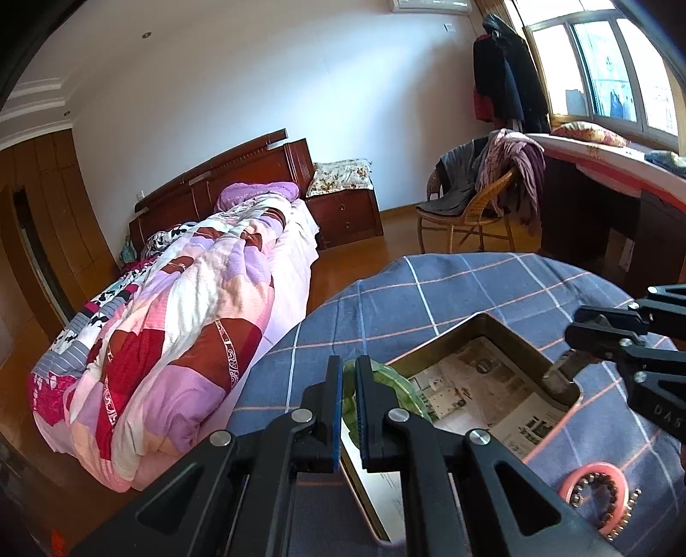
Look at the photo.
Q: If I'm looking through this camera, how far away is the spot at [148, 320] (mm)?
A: 603
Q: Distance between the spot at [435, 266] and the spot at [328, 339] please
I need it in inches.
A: 8.2
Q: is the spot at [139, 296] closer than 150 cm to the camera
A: Yes
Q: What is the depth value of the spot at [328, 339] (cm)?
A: 33.5
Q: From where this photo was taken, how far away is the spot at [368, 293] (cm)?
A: 38.6
